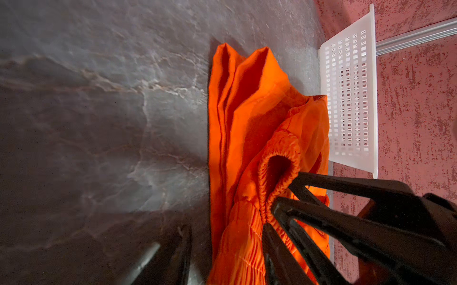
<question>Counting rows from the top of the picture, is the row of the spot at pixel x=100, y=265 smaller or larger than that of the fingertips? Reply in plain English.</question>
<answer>The row number is larger for the spot at pixel x=100, y=265.</answer>
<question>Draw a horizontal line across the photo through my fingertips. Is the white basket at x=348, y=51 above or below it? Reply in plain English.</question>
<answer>The white basket at x=348, y=51 appears above the fingertips in the photo.</answer>
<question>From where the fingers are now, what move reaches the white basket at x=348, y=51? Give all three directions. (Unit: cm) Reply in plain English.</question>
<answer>You'd move 27.4 cm to the right, 9.5 cm up and 33.7 cm forward.</answer>
